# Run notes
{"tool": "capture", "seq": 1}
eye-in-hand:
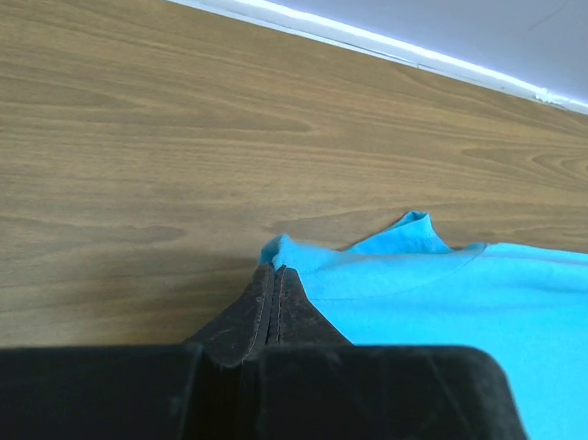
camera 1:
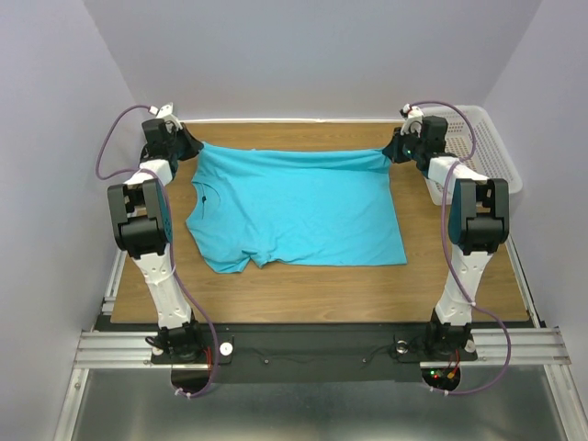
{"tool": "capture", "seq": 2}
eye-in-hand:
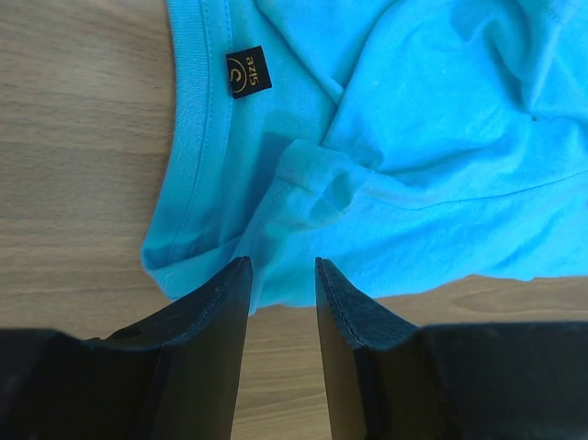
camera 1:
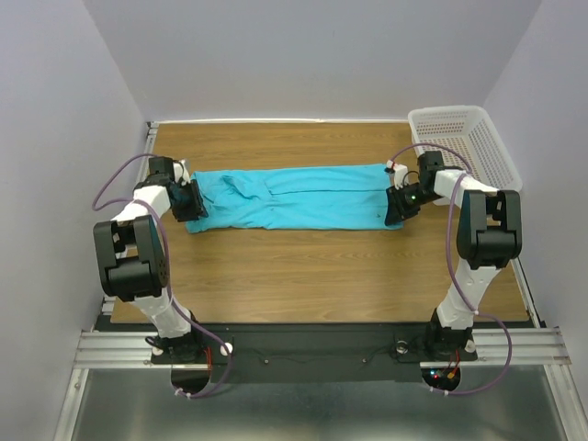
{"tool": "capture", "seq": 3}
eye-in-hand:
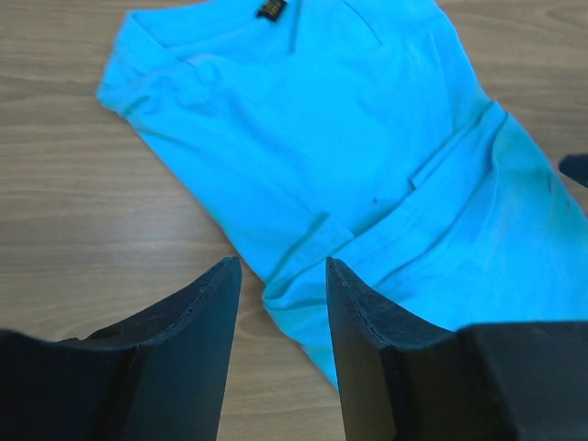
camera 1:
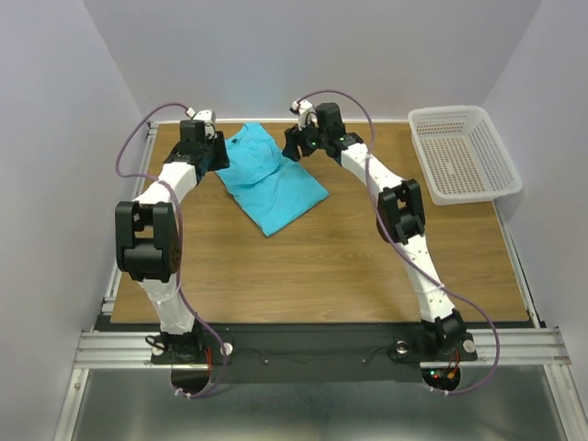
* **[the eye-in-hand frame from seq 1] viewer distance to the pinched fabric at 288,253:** 23.7cm
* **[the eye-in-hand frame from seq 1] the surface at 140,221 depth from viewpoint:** 21.5cm
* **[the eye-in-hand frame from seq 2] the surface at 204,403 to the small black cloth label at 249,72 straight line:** 11.7cm
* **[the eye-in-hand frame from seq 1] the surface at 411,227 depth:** 28.9cm
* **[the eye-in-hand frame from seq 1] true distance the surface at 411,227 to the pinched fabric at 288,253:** 10.5cm
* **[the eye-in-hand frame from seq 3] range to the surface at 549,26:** 29.6cm
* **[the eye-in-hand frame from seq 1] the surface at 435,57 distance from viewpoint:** 34.9cm
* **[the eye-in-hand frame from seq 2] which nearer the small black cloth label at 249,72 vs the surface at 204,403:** the surface at 204,403
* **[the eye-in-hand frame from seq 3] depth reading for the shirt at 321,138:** 24.9cm
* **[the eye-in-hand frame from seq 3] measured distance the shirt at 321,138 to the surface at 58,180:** 17.5cm
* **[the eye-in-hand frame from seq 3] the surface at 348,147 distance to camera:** 25.3cm
